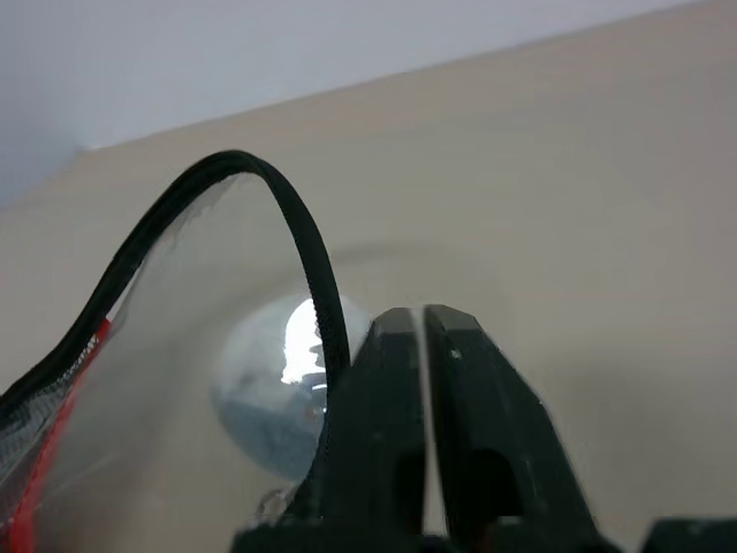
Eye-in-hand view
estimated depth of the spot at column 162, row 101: 26.2 in
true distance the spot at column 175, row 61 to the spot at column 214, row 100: 2.7 in
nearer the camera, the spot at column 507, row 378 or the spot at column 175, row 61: the spot at column 507, row 378
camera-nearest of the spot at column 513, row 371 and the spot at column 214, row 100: the spot at column 513, row 371
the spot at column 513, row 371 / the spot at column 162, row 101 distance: 28.8 in
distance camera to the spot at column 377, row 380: 2.7 in
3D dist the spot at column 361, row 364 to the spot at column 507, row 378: 0.9 in
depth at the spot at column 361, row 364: 2.9 in
